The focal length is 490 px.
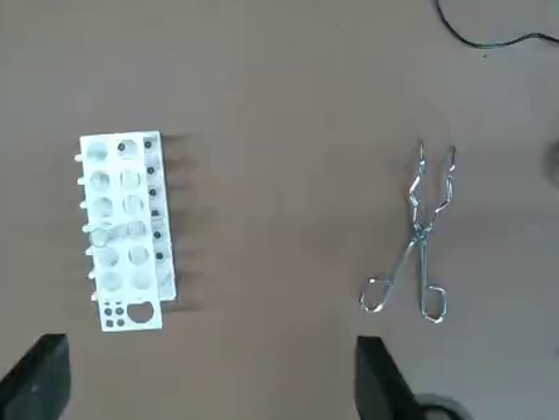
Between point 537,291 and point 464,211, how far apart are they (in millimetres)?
145

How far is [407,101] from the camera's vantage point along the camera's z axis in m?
0.610

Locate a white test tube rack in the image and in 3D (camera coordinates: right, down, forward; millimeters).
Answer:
[128,232], at (-166, 24, 529)

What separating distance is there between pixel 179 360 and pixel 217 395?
0.238 ft

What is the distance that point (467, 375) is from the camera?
2.231ft

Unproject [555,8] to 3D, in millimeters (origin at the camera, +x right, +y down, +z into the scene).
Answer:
(332, -244, 597)

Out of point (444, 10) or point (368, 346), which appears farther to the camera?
point (444, 10)

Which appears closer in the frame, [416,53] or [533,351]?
[416,53]

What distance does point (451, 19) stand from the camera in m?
0.594

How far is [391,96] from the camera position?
60.8cm

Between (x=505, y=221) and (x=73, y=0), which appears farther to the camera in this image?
(x=505, y=221)

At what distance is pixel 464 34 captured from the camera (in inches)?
23.54

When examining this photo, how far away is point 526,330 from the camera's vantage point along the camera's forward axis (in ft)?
2.202

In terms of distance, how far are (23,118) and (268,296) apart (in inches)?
15.39

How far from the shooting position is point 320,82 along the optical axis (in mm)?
602

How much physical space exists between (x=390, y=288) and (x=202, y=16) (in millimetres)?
419

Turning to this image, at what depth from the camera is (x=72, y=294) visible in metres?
0.639

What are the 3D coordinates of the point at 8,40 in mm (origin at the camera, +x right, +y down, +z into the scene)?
(-341, -213, 576)
